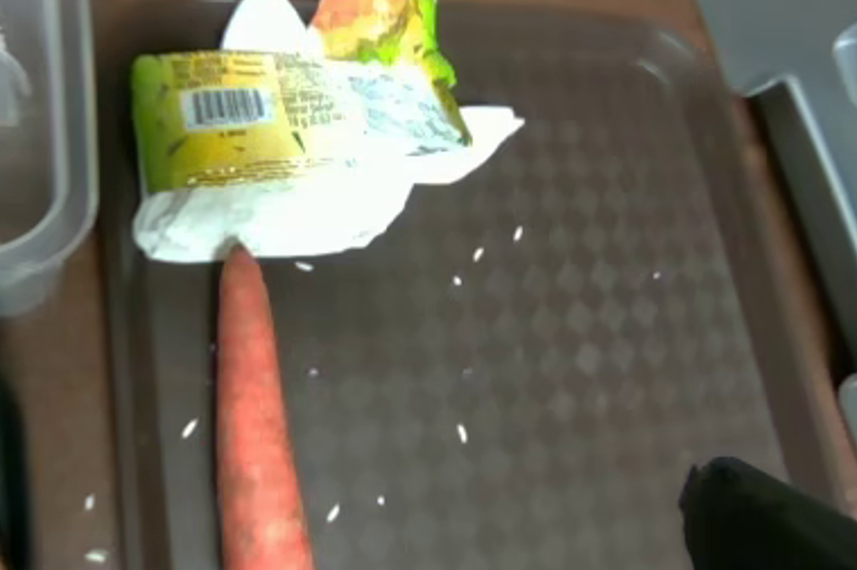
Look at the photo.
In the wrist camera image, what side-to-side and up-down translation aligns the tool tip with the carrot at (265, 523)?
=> About 0.022 meters left and 0.109 meters down.
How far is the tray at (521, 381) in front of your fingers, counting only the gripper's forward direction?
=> 0.174 meters ahead.
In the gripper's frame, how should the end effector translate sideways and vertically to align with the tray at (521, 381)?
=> You'd move 0.075 meters right and 0.113 meters down.
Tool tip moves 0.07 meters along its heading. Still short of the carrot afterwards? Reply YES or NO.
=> YES.
